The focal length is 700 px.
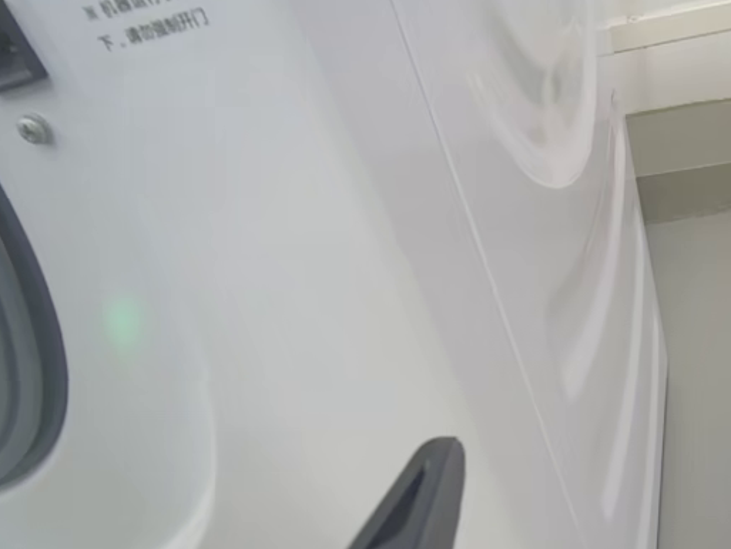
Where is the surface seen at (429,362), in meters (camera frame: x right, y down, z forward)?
(0.018, 0.026, 0.207)

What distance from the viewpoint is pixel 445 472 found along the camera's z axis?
0.09 m

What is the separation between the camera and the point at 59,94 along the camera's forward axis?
224mm

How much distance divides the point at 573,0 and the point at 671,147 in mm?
576

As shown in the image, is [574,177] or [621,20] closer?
[574,177]

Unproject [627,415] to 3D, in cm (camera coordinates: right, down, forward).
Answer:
(17.4, 9.6, 44.8)

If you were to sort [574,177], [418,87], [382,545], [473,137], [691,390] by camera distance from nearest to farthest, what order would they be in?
[382,545] → [418,87] → [473,137] → [574,177] → [691,390]

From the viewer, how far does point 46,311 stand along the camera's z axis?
283mm

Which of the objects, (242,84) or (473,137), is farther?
(473,137)

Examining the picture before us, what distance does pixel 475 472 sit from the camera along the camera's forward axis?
22.7 cm

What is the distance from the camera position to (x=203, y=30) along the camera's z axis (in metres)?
0.18

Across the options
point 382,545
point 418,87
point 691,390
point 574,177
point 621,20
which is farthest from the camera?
point 621,20

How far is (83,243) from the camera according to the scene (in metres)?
0.25

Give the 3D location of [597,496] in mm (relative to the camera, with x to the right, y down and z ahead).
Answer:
(119, 118, 348)

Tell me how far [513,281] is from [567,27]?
21.1cm

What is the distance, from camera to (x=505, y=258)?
0.871 ft

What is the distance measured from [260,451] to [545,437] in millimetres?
111

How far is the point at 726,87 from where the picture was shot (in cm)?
93.1

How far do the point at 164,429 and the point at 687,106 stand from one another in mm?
952

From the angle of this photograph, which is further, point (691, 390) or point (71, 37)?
point (691, 390)

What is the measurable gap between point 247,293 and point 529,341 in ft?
0.39

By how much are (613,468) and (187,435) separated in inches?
9.34

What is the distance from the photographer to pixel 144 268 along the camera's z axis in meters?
0.25
